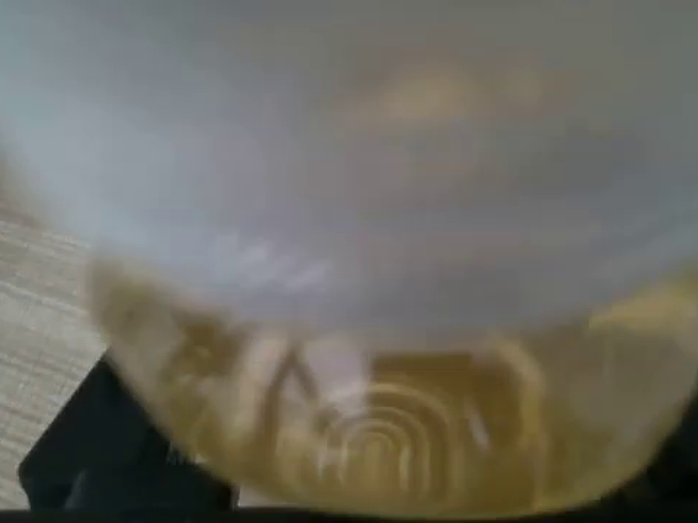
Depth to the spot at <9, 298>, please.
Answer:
7.4 inches
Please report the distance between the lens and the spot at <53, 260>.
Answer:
7.6 inches
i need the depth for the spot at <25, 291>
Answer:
7.5 inches
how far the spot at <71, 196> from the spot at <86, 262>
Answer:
1.5 inches
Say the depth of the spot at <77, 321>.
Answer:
7.2 inches
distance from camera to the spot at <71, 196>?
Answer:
8.3 inches
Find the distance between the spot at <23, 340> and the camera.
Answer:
7.1 inches
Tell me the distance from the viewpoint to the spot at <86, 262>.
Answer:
7.6 inches
